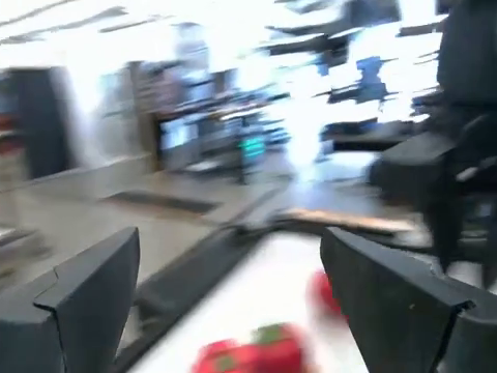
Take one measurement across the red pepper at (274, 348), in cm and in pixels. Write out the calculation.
Physical span ≈ 5.0 cm
Endpoints: (258, 348), (302, 348)
Span in the image = 302 - 258 = 44 px
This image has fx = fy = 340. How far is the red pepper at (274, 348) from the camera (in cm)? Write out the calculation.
Depth = focal length · physical span / span in the image = 340 · 5.0 / 44 = 38.6 cm
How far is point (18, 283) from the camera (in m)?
2.33
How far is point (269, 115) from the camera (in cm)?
463.3
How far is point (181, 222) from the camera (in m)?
3.21
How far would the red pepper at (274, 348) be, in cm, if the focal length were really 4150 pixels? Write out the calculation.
Depth = focal length · physical span / span in the image = 4150 · 5.0 / 44 = 471.6 cm
